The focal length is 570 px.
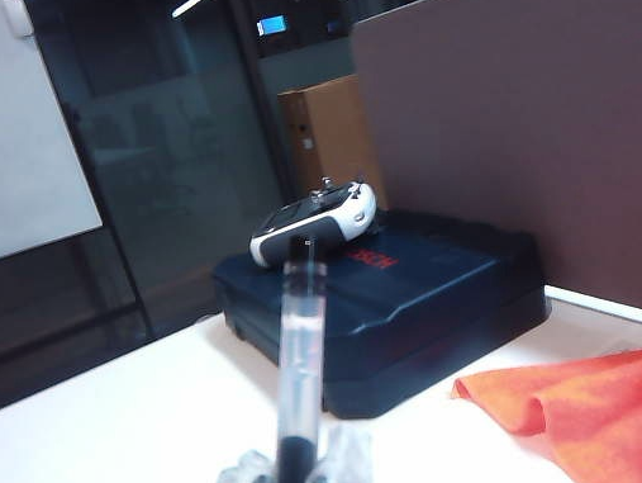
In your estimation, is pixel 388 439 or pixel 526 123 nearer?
pixel 388 439

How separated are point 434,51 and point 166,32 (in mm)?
2520

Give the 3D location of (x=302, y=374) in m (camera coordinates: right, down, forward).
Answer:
(-0.004, 0.031, 0.132)

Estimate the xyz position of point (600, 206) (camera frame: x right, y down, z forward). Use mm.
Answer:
(259, -33, 526)

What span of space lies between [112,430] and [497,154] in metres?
0.516

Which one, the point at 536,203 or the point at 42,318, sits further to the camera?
the point at 42,318

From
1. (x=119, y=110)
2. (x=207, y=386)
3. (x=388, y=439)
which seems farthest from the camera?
(x=119, y=110)

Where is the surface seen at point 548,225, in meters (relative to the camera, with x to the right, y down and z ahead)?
(0.236, -0.017, 0.590)

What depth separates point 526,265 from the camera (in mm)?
581

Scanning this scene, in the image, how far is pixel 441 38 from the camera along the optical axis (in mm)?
627

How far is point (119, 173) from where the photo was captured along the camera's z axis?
2774 millimetres

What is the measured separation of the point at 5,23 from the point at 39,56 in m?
0.142

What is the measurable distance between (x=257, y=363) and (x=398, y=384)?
0.746 feet

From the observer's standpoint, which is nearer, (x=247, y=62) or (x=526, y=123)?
(x=526, y=123)

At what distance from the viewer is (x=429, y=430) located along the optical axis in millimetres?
486

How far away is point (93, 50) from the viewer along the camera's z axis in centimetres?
268.2

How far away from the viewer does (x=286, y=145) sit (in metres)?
3.062

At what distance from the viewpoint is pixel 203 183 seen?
3.023 m

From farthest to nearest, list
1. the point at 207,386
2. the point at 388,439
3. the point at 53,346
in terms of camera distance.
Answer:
the point at 53,346 > the point at 207,386 > the point at 388,439

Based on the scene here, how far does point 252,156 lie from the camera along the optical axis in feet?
10.395

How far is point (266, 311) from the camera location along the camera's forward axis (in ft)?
2.056

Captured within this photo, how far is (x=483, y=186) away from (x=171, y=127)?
8.135 ft

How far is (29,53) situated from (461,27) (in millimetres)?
1966
